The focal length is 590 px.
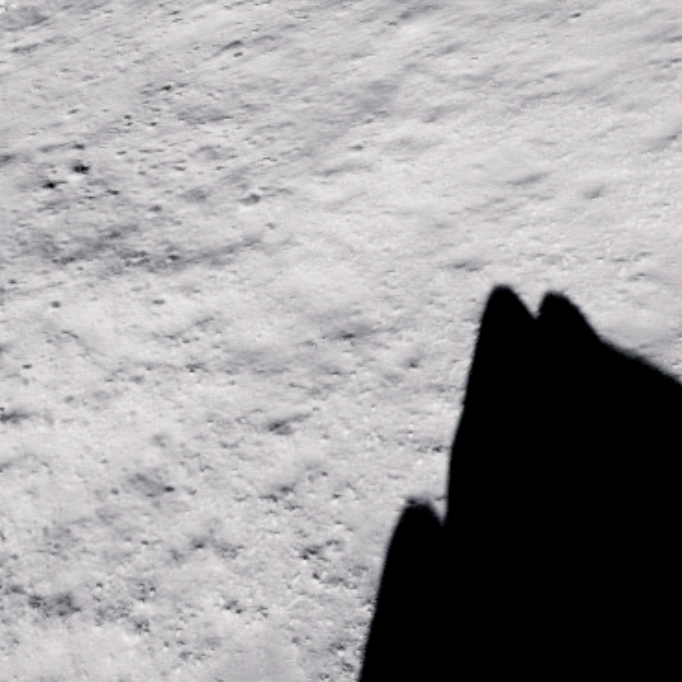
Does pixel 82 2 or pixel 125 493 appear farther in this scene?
pixel 82 2

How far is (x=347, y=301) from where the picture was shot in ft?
35.5

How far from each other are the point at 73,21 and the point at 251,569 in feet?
85.0

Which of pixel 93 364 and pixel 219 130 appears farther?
pixel 219 130

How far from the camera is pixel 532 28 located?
499 inches

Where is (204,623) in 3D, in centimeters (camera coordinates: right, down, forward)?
(-186, 371, 842)

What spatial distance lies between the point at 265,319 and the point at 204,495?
3.35m

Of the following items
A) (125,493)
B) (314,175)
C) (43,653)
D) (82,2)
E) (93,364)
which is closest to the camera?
(43,653)

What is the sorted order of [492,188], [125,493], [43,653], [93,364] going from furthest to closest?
[93,364] → [492,188] → [125,493] → [43,653]

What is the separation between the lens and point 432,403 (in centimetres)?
914

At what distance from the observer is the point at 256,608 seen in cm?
832

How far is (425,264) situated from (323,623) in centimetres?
580

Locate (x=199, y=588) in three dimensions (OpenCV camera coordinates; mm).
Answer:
(-2020, 3385, 8716)

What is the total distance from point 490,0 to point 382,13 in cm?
302

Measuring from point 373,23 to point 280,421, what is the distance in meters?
11.5

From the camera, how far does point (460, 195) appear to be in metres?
11.2

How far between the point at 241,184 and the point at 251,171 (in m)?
0.43

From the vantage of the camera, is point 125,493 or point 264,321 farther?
point 264,321

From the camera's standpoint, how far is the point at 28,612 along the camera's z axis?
30.6 ft

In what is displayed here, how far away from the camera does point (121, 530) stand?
9636 millimetres

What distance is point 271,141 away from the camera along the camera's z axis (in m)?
14.1

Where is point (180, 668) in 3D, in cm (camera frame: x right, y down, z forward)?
(-211, 415, 820)

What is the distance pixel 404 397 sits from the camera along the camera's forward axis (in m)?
9.36
